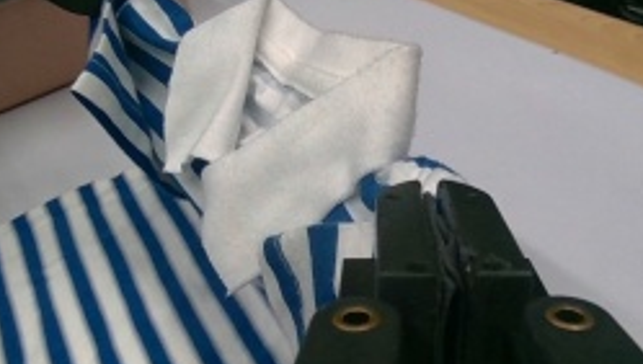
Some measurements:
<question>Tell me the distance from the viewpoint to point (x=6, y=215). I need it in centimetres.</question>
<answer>34.7 centimetres, roughly.</answer>
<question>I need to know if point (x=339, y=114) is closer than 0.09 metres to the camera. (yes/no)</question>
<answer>No.</answer>
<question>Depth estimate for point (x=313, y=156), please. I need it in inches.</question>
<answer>Around 6.1 inches.</answer>
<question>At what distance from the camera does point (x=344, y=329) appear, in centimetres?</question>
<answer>It's about 6.7 centimetres away.</answer>
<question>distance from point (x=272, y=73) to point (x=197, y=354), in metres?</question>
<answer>My estimate is 0.135 metres.</answer>
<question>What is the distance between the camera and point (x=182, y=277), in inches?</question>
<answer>Its depth is about 11.2 inches.</answer>
